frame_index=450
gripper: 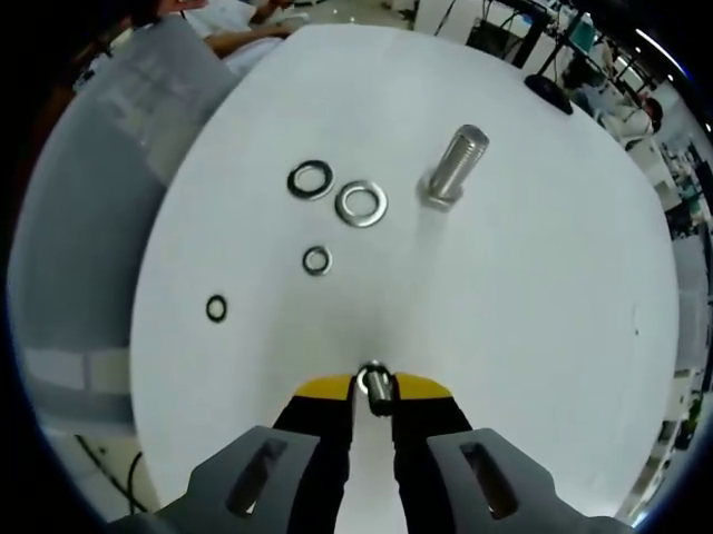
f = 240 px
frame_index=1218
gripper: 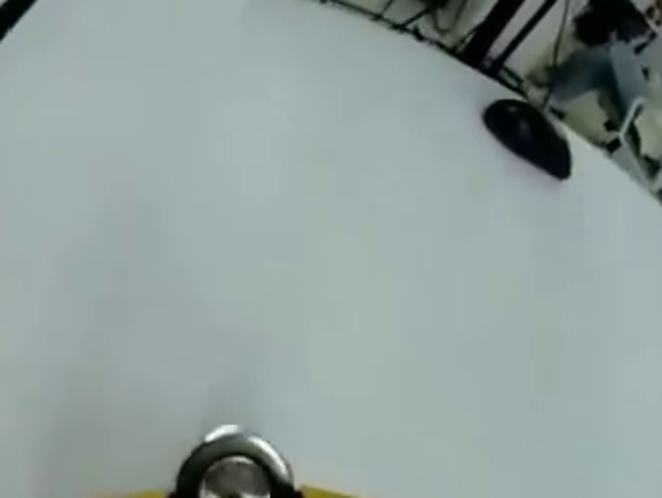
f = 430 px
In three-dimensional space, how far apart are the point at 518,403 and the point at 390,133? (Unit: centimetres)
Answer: 20.8 centimetres
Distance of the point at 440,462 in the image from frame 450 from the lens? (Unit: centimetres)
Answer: 4.6 centimetres
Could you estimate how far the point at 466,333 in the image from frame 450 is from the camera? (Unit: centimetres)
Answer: 14.1 centimetres
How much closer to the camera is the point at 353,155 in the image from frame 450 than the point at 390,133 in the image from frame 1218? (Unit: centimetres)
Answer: 14.7 centimetres
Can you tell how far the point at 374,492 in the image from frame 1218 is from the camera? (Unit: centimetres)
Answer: 20.0 centimetres
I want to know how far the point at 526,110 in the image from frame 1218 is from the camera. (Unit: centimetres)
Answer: 36.0 centimetres
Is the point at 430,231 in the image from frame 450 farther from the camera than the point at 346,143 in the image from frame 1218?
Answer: No
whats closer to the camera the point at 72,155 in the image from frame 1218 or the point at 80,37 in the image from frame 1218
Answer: The point at 72,155 in the image from frame 1218
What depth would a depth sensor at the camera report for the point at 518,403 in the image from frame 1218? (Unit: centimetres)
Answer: 25.9 centimetres
